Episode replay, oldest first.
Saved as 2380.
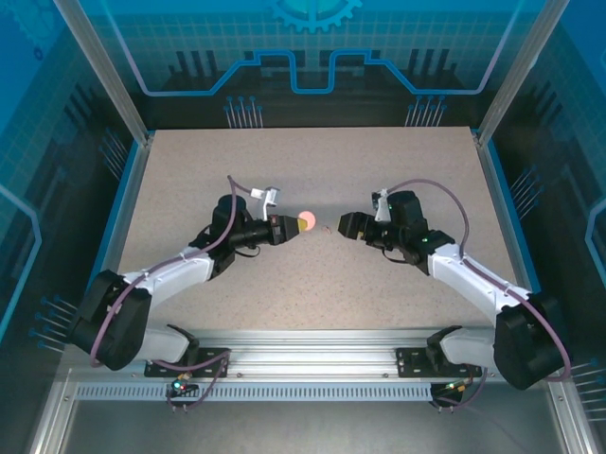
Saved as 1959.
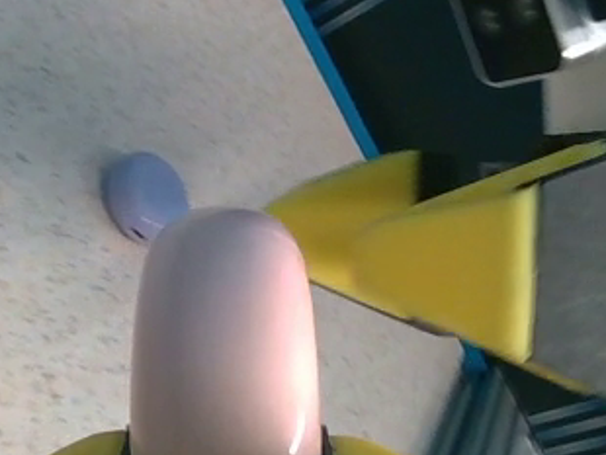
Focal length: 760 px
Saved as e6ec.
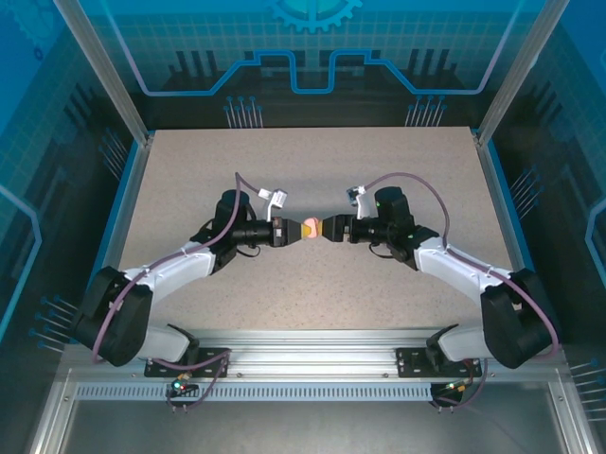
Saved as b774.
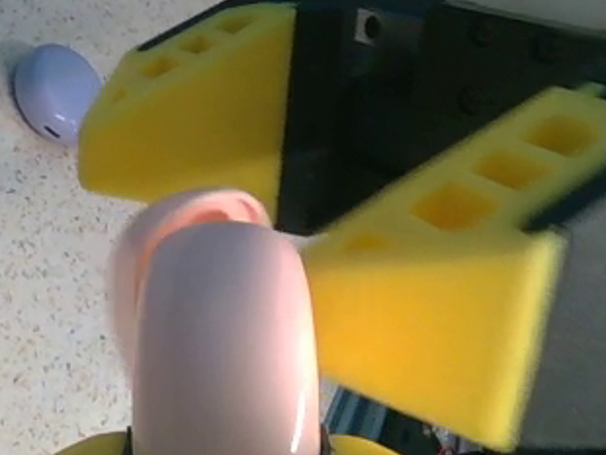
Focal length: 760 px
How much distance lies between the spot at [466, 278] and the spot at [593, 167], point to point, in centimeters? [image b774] approx. 2.7 cm
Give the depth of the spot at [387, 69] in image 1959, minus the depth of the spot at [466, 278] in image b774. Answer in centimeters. 62.0 cm
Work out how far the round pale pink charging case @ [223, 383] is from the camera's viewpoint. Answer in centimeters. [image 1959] approx. 7.5 cm
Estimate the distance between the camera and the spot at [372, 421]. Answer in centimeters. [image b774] approx. 52.6 cm
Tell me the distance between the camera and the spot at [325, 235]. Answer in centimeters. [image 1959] approx. 24.8 cm
